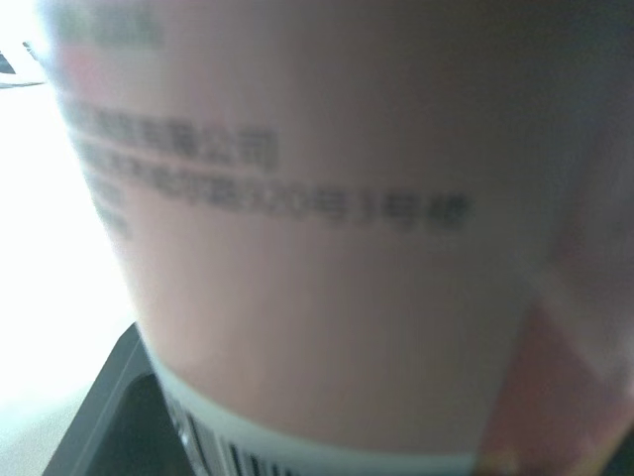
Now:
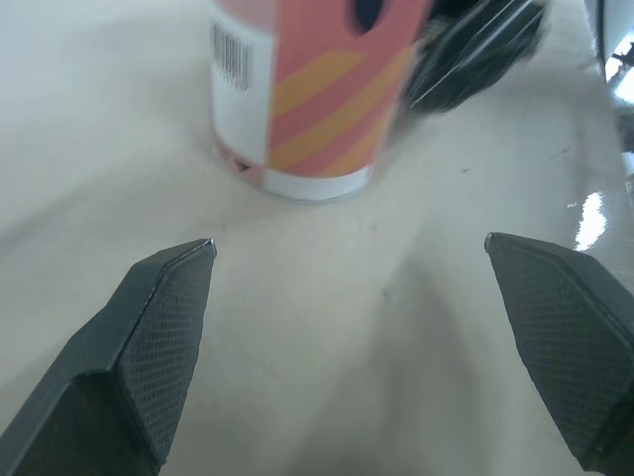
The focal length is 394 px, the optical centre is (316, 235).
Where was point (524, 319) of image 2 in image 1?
out of view
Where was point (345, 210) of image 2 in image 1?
out of view
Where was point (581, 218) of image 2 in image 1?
out of view
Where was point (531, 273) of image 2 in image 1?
out of view
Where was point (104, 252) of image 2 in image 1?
out of view
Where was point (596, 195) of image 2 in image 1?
out of view
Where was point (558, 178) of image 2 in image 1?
out of view
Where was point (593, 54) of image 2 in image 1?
out of view
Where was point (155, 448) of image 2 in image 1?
on the gripper
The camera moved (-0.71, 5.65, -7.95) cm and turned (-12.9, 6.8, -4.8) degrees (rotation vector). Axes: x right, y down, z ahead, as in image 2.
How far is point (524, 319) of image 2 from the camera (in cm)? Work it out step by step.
Match in image 1: out of view, so can't triangulate
Depth by eye ~ 8.4 cm
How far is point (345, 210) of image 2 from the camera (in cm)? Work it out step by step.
Match in image 1: out of view, so can't triangulate
Depth by eye ~ 14.1 cm
